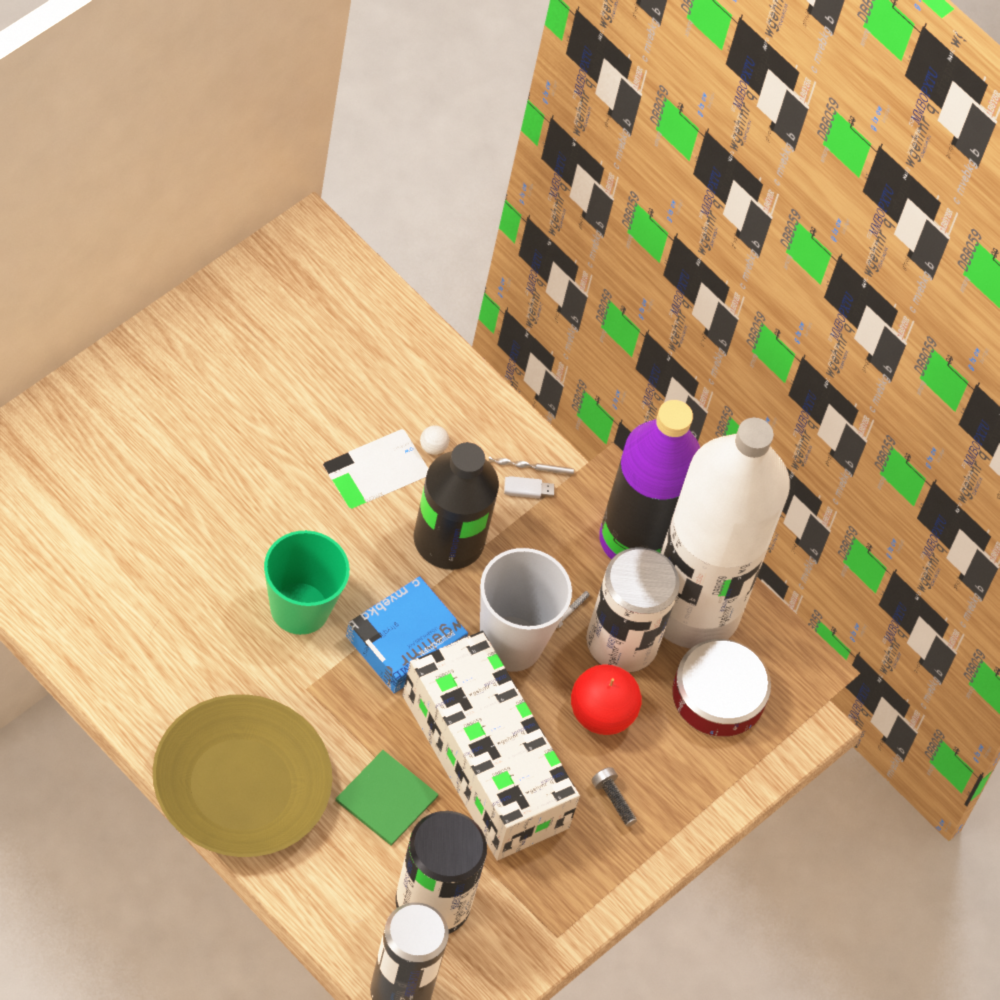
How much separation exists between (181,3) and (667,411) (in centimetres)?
55.1

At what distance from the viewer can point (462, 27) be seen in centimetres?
470.7

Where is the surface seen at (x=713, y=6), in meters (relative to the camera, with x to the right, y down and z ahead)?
(0.199, -0.461, 3.658)

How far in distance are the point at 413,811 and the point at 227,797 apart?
0.534ft

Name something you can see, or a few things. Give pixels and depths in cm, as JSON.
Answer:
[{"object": "plate", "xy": [242, 775], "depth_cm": 342.3}, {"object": "box", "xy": [490, 745], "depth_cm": 339.4}]

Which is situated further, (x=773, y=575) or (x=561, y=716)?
(x=773, y=575)

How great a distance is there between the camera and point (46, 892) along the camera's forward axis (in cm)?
408.6

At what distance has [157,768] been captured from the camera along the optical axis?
339.5cm

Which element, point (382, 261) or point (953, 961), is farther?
point (953, 961)

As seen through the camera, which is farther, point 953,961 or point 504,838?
point 953,961

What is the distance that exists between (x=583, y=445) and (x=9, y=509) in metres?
0.995

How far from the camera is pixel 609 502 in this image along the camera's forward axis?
11.604 feet

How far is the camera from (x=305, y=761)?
11.246ft

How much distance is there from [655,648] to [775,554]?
0.692 m

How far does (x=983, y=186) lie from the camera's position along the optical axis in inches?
137.50

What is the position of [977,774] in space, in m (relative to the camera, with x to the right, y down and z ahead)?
(0.501, 0.288, 4.113)

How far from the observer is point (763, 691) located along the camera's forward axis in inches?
137.49

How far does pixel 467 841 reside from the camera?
328.8 cm
